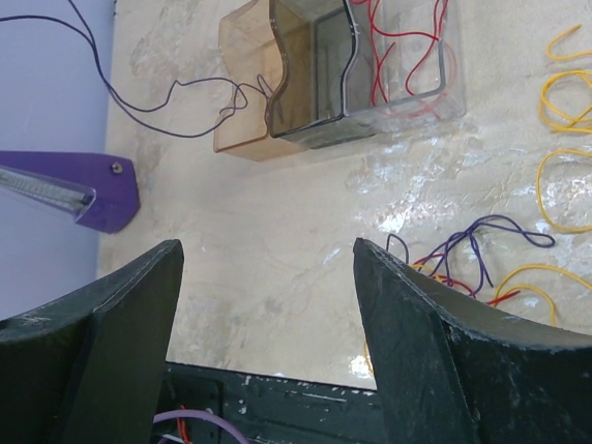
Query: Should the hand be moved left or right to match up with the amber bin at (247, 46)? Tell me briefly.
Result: Hmm, left.
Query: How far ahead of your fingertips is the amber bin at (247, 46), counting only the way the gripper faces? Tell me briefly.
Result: Close to 377 mm.
